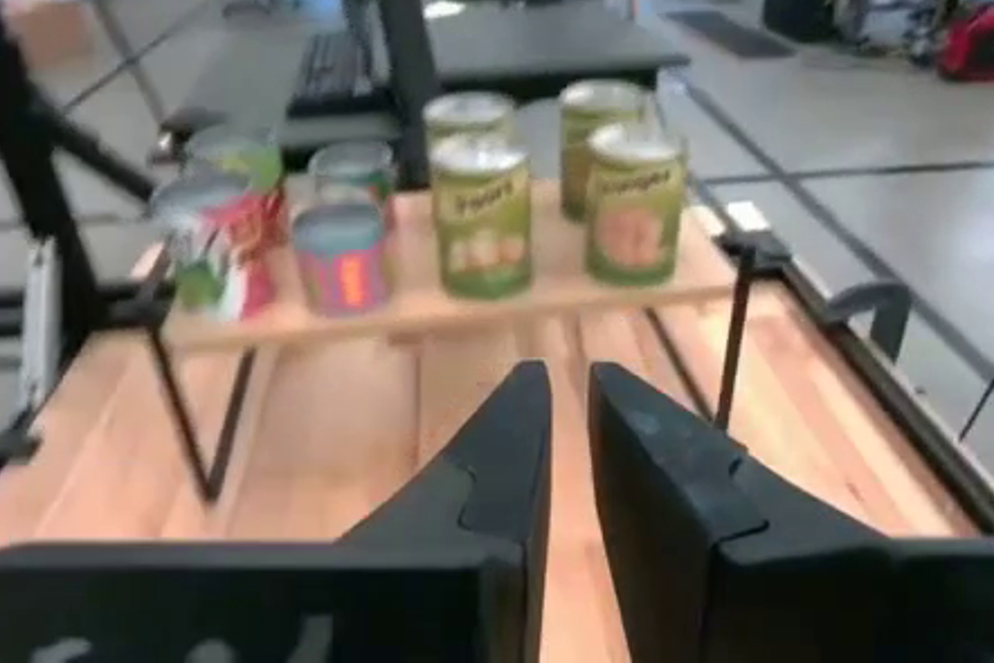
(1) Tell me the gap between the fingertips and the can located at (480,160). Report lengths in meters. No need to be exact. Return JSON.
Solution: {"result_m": 0.37}
